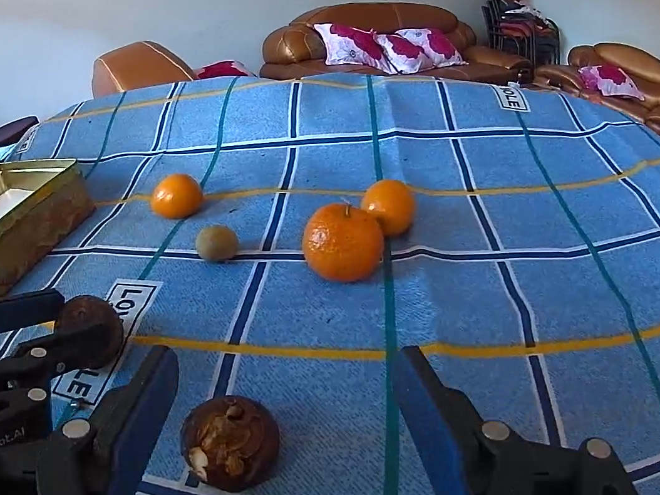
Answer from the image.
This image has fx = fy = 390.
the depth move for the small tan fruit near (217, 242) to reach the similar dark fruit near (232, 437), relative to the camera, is closer
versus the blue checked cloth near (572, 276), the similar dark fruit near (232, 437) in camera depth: closer
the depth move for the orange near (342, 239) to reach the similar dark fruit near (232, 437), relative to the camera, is closer
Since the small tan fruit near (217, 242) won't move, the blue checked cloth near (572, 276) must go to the left in the image to meet it.
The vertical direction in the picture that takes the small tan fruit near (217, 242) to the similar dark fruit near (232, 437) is down.
